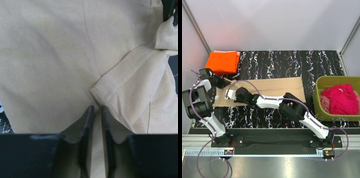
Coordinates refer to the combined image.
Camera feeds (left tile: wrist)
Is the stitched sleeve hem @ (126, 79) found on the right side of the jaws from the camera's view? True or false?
true

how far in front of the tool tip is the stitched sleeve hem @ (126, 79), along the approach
Roughly 3.6 cm ahead of the tips.

